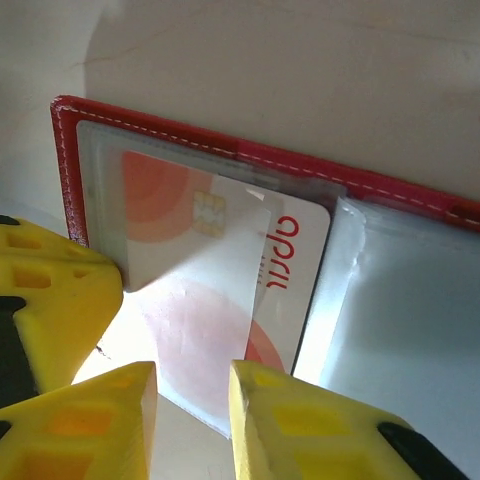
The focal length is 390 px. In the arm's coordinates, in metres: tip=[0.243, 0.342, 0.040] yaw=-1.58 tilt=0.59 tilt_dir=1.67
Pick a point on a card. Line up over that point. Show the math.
Card: at (200, 260)
Going straight down, the gripper lands at: (236, 329)
Gap right in the picture ~ -0.012 m
Gap up in the picture ~ 0.018 m
Picture right, in the arm's axes = (cos(yaw), sin(yaw)) = (cos(-1.58), sin(-1.58)) = (-0.009, -1.000)
Picture up, in the arm's axes = (-sin(yaw), cos(yaw)) = (1.000, -0.009)
Move = gap right * picture right + gap up * picture up = -0.012 * (-0.009, -1.000) + 0.018 * (1.000, -0.009) = (0.018, 0.012) m
Goal = tip + move = (0.243, 0.342) + (0.018, 0.012) = (0.261, 0.354) m
Distance to move = sqrt(0.018**2 + 0.012**2) = 0.022 m
Lined up before moving (within 0.02 m)? 0.022 >= 0.02, so no
